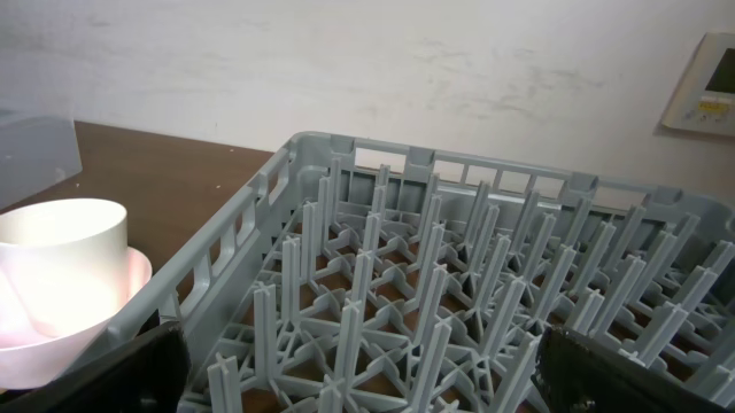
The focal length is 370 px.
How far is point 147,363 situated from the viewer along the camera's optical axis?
0.077 metres

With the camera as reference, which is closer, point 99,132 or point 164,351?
point 164,351

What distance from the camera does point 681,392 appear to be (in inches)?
2.38

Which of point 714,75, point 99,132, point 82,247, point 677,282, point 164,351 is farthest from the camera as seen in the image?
point 99,132

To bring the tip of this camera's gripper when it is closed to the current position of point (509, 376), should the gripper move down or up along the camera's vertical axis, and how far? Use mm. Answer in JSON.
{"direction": "down", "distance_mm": 70}

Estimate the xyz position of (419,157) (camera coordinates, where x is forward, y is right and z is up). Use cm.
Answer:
(44.4, 6.6, 5.7)

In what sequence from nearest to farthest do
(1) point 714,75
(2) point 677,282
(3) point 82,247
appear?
(3) point 82,247 → (2) point 677,282 → (1) point 714,75

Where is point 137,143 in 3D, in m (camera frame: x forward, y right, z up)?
(0.612, -0.376, 0.102)

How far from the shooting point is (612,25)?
0.487 m

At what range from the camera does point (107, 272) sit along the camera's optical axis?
0.857ft

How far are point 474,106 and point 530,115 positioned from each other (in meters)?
0.083

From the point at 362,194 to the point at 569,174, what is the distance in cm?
24.5

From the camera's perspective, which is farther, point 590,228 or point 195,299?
point 590,228

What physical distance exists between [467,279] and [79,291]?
326mm

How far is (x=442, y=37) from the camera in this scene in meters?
0.523

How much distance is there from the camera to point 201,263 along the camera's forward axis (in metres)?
0.250

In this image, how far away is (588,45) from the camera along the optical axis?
50.2 cm

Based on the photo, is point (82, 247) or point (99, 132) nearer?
point (82, 247)

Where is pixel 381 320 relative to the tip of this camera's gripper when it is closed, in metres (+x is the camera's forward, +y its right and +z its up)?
(0.218, 0.015, -0.062)

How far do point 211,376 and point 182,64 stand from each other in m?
0.570

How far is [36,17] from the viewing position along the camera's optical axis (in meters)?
0.595

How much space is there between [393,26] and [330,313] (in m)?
0.412

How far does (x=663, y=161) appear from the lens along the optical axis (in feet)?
1.826

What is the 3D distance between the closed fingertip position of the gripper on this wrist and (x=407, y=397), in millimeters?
186

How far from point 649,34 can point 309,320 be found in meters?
0.558

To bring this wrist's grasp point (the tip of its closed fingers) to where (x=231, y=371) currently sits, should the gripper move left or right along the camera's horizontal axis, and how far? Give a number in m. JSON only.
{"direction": "left", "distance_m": 0.063}

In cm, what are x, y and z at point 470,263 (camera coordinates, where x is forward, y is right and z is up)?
(38.6, 11.0, -6.0)
